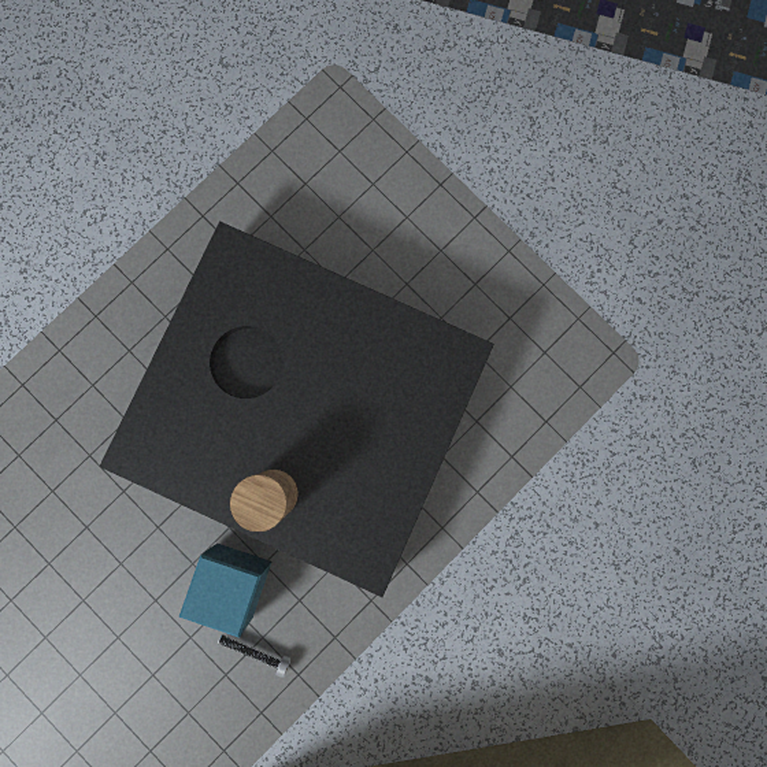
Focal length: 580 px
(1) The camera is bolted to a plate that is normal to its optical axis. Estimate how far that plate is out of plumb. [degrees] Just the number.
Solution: 85
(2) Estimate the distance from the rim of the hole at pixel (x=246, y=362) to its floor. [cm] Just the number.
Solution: 0.8
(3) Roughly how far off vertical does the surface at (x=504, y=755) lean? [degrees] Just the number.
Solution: 0
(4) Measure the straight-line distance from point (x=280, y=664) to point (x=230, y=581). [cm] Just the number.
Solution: 6.3
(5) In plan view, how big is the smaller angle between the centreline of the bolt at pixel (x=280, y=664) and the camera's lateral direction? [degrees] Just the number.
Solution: 23
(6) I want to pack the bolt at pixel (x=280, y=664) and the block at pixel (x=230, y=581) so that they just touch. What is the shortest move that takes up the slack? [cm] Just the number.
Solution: 1.3
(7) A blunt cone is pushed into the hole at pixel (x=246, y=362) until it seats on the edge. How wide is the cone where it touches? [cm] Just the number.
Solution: 4.1
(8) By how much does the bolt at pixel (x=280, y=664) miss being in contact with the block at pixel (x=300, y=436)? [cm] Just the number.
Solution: 6.1
